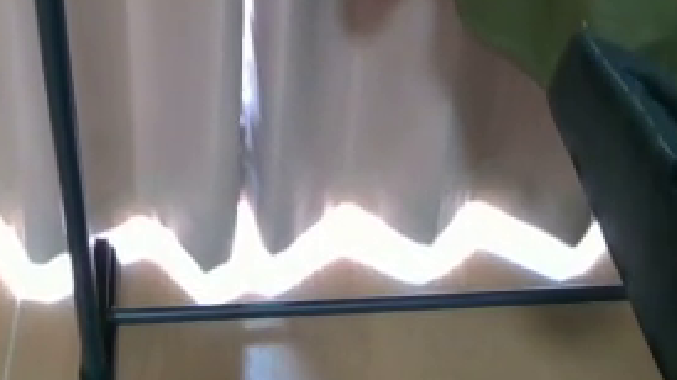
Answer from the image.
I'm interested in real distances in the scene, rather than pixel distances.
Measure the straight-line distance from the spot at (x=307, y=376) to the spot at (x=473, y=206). 30.4 cm
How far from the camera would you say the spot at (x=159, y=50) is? 85.2 cm
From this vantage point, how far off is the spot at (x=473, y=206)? 107.4 cm
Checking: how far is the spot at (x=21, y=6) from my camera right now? 76.4 cm
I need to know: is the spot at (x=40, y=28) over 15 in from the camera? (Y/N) Y
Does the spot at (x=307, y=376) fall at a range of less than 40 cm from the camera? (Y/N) N
